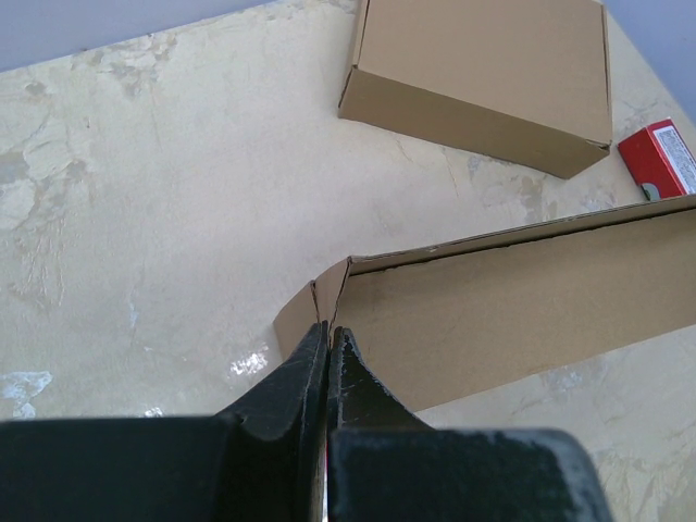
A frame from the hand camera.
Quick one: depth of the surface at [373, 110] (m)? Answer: 0.399 metres
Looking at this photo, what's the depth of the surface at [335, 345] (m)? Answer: 0.122 metres
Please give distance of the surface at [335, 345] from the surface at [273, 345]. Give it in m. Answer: 0.229 metres
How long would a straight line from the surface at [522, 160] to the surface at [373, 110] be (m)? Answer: 0.167 metres
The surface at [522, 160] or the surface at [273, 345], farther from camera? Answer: the surface at [522, 160]
